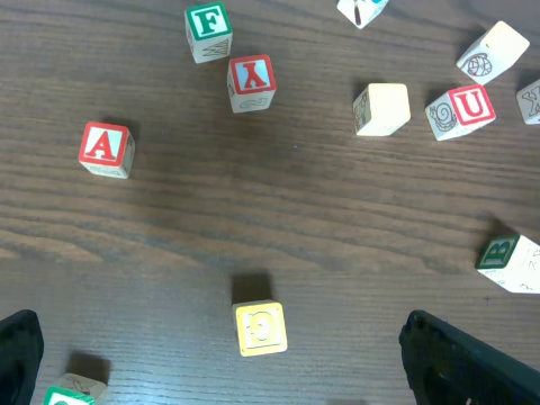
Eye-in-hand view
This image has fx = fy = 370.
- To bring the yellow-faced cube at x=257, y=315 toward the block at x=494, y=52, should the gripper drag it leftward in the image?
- No
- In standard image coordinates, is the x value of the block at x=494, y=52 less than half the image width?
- No
